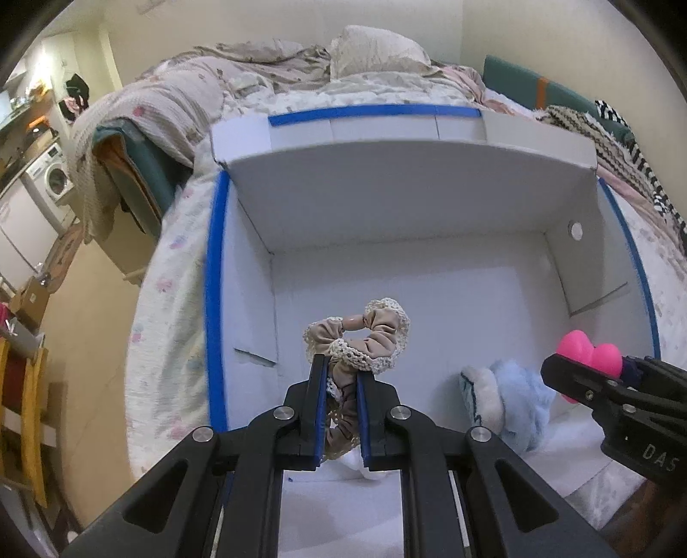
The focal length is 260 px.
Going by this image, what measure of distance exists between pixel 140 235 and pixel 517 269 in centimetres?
89.4

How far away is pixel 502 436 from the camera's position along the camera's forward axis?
147 mm

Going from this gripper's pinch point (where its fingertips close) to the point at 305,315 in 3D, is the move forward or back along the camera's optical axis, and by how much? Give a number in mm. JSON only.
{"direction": "forward", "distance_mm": 103}

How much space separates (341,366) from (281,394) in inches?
5.11

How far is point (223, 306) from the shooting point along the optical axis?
124mm

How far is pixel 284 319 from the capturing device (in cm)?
23.3

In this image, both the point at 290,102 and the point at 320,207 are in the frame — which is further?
the point at 290,102

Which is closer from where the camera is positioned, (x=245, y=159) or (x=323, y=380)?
(x=323, y=380)

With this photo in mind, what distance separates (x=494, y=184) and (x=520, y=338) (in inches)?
5.84

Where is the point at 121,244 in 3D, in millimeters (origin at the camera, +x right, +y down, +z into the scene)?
(-716, -156, 632)

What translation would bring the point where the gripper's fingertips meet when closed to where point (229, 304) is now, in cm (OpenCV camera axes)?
(-5.9, -2.8, 0.3)

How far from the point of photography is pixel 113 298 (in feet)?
2.934

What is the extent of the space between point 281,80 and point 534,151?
1133 mm

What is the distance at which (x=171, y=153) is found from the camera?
35.6 centimetres

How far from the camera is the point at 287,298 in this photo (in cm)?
23.9

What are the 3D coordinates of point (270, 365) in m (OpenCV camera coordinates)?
(-0.056, 0.059, 0.200)

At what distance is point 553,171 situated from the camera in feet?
0.513

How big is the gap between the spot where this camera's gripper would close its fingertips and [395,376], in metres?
0.100

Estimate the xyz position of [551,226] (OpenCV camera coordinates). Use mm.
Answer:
(255, -79, 238)

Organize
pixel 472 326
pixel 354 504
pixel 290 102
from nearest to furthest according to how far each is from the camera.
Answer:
pixel 354 504
pixel 472 326
pixel 290 102

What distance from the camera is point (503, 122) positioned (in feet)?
0.916

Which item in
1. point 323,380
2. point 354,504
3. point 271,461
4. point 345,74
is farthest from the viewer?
point 345,74

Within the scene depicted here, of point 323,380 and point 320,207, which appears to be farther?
point 320,207

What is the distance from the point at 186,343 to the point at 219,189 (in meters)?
0.181

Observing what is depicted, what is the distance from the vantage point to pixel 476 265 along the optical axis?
243 mm

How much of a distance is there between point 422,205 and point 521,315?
0.153 m

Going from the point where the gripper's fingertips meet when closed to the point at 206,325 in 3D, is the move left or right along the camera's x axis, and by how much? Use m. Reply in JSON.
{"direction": "left", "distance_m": 0.062}
